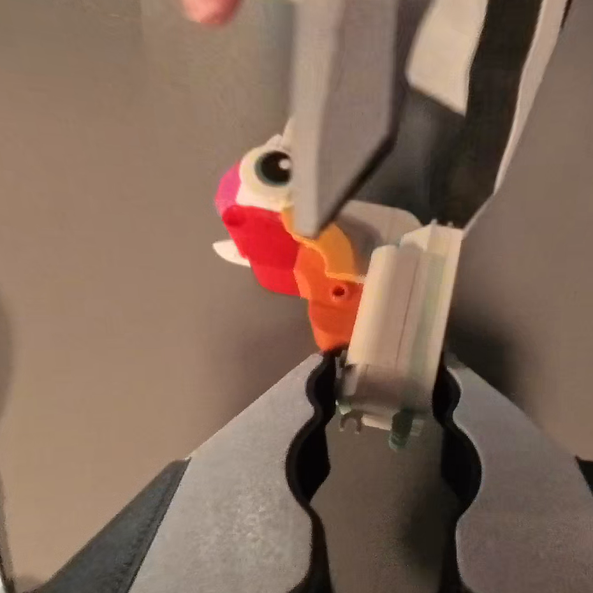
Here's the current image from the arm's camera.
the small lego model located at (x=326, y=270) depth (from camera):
13.8 centimetres
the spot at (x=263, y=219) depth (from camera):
14.8 centimetres
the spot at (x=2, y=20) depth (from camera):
28.4 centimetres
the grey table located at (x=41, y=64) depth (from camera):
26.8 centimetres
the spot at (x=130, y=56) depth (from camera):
26.5 centimetres
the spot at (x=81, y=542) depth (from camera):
15.6 centimetres
